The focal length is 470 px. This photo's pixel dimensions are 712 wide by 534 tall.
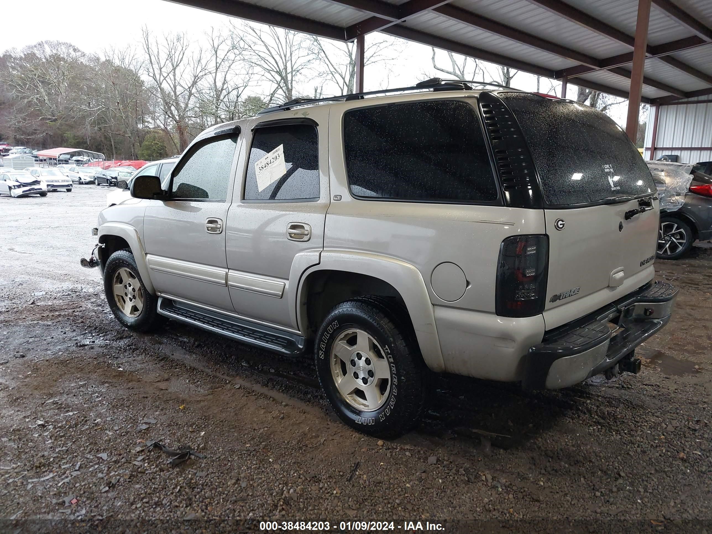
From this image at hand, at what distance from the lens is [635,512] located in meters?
2.23

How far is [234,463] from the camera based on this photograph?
2.62m

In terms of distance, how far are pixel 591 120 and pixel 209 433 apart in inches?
121

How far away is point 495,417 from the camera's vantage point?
3.09m

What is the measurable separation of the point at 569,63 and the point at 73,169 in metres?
36.7

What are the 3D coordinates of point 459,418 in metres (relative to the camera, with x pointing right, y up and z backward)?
(0.67, -0.98, -3.07)

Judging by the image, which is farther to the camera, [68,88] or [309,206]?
[68,88]

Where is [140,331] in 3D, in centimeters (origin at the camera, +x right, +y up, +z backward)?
(-214, -64, -471)

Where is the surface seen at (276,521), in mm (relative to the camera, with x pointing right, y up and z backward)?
(-372, -1184, -2211)

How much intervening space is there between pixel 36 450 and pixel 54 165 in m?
45.1

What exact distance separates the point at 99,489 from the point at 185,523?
1.86ft

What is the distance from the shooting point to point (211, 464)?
2.61 meters

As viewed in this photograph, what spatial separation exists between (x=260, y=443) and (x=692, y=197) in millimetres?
8168

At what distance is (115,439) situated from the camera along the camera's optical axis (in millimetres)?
2877

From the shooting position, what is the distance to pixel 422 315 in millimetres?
2496

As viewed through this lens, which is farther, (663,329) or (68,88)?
(68,88)

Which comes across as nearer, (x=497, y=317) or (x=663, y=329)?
(x=497, y=317)

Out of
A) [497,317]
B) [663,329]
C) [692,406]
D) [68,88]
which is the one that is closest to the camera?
[497,317]

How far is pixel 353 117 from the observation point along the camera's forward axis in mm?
2916

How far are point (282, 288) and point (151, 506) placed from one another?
4.68ft

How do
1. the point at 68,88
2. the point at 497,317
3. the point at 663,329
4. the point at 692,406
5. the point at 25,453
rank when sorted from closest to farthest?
the point at 497,317 < the point at 25,453 < the point at 692,406 < the point at 663,329 < the point at 68,88

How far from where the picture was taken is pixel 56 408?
128 inches

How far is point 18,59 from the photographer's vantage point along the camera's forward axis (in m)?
36.0
